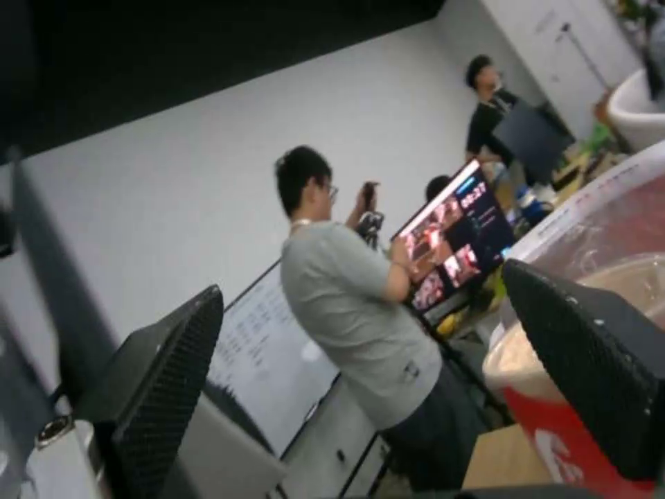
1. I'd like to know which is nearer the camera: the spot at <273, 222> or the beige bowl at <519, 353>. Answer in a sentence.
Between the spot at <273, 222> and the beige bowl at <519, 353>, the one more in the foreground is the beige bowl at <519, 353>.
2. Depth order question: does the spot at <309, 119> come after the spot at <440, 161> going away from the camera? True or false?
false
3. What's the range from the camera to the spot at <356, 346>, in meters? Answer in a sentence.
The range from the camera to the spot at <356, 346> is 1.1 m.
